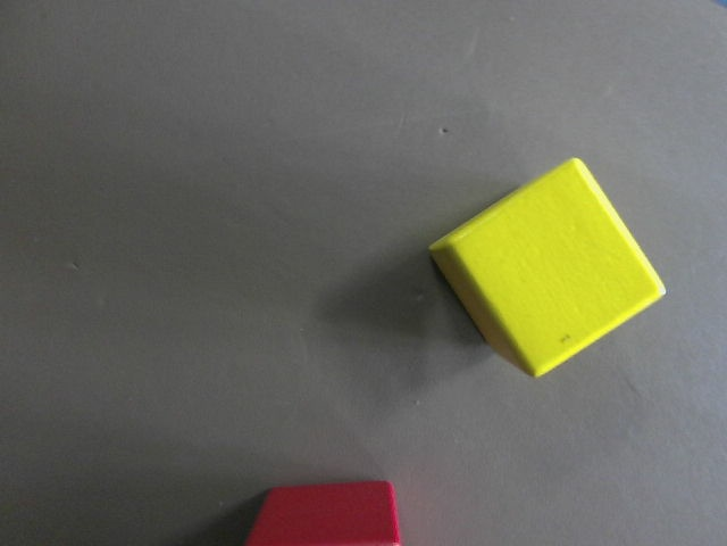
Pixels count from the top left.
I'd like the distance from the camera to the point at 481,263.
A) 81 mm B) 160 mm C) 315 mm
B) 160 mm
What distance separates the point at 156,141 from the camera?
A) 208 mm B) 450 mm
A) 208 mm
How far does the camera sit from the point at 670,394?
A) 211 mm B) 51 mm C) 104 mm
A) 211 mm
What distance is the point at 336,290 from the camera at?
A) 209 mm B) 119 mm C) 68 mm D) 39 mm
A) 209 mm
